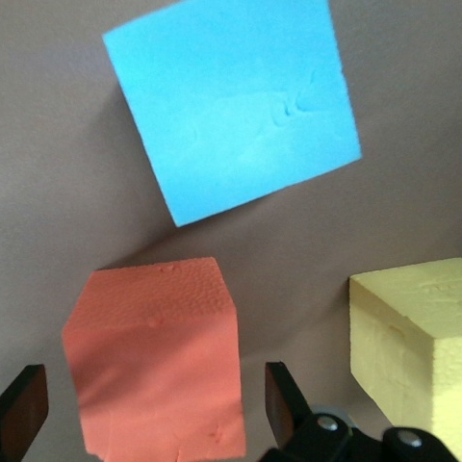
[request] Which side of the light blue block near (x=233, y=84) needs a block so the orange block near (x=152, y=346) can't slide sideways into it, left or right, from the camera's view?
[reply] left
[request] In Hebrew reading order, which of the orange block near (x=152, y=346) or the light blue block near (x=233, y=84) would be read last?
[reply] the orange block
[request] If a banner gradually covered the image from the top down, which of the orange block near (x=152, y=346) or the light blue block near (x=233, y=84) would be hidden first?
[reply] the light blue block
